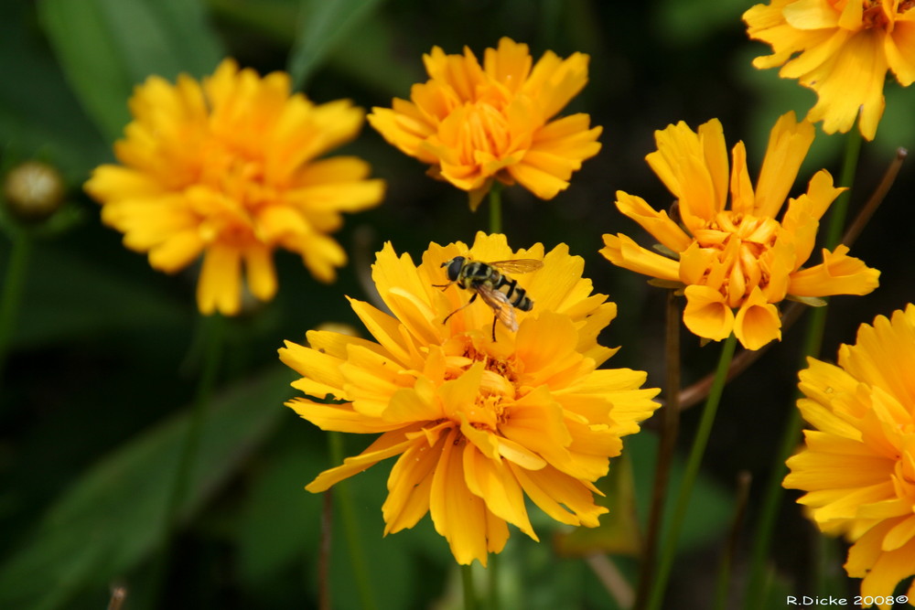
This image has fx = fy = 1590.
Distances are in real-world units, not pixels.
<question>Calculate the distance from the spot at (543,481) to the spot at (853,11).</question>
<answer>About 78 millimetres apart.</answer>
<question>What's the camera depth reading for the yellow petal at pixel (457,507)?</question>
<answer>201 millimetres or so.</answer>
<question>how far away is the spot at (853,11) from the camera in this shot</question>
<answer>Roughly 218 millimetres.</answer>
<question>How far is the spot at (536,123) from where the picture was taken?</question>
<answer>Roughly 234 millimetres from the viewpoint.</answer>
<question>The spot at (543,481) is how far from the camera?</question>
<answer>Roughly 205 millimetres.</answer>
